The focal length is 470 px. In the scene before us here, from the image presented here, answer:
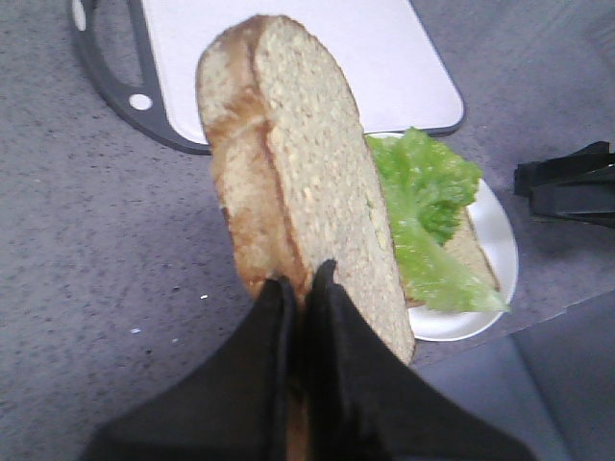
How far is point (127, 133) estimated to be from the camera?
35.8cm

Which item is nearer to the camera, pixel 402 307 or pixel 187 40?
pixel 402 307

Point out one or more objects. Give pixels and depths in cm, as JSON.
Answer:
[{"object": "bread", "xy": [299, 163], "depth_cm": 13.2}]

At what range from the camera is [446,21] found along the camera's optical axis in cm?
57.9

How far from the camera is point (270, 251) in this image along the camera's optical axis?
0.12 m

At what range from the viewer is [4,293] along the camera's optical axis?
0.28 metres

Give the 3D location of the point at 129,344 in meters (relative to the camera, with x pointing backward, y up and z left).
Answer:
(-0.287, -0.082, 0.108)

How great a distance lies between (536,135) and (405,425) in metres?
0.53

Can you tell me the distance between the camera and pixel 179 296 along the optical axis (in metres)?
0.31

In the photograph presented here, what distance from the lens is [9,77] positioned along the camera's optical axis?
1.149ft

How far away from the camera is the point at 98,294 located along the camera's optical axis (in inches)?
11.63

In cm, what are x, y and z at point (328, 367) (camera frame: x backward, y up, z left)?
(-8.9, -3.0, -0.4)

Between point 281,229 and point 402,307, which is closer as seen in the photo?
point 281,229

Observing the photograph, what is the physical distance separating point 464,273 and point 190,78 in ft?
0.89

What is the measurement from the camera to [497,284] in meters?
0.38

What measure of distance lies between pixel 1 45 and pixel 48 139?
95mm

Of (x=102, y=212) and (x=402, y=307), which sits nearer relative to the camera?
(x=402, y=307)

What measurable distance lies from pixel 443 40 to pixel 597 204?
0.32 meters
